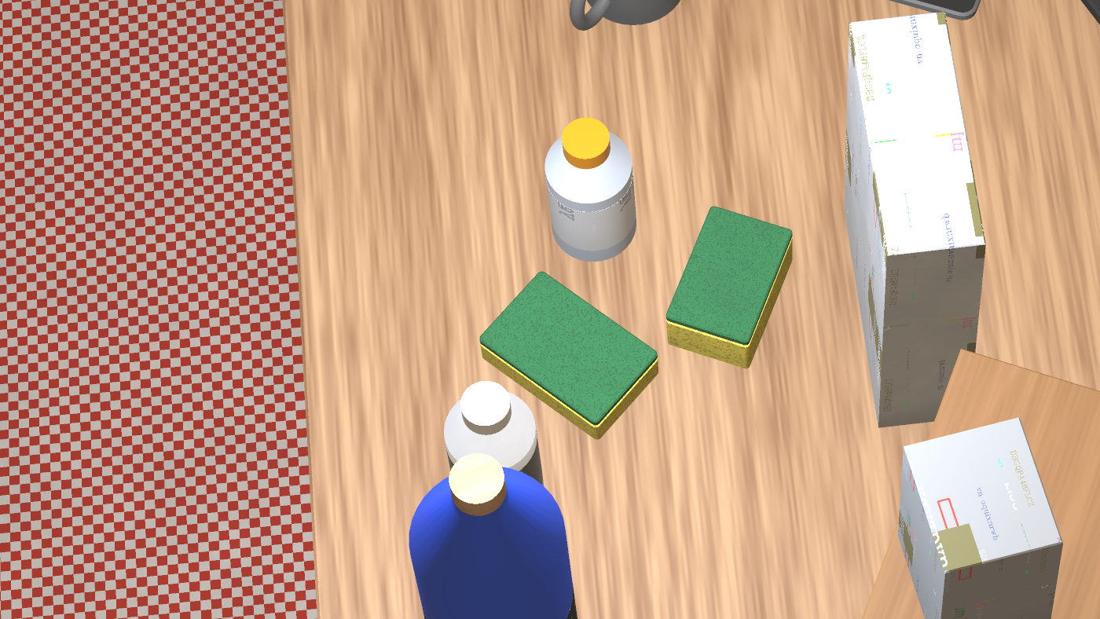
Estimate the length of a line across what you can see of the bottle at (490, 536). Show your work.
Physical size ≈ 8.7 cm
Edge pixels: (409, 536), (566, 536)
Apparent size = 566 - 409 = 157 px
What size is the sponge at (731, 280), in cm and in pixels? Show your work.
Physical size ≈ 9.4 cm
Edge pixels: (702, 354), (756, 219)
Apparent size = √((756 - 702)² + (354 - 219)²) = 145 px
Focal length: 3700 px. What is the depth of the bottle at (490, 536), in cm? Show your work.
Distance = focal length × physical size / apparent size = 3700 × 8.7 / 157 = 205.0 cm
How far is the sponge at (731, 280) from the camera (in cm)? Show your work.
Distance = focal length × physical size / apparent size = 3700 × 9.4 / 145 = 239.9 cm
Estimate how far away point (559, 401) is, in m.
2.339
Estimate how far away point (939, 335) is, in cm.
223.2
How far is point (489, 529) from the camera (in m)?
2.015
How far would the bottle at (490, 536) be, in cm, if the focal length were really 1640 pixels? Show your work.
Distance = focal length × physical size / apparent size = 1640 × 8.7 / 157 = 90.9 cm
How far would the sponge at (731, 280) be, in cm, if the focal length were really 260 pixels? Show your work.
Distance = focal length × physical size / apparent size = 260 × 9.4 / 145 = 16.9 cm
